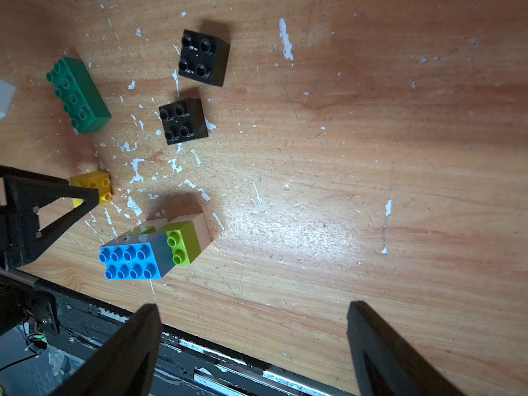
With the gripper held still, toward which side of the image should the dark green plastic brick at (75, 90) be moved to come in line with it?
right
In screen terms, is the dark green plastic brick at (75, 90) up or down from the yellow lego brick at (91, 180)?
up
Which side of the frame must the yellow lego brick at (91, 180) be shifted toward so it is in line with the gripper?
right
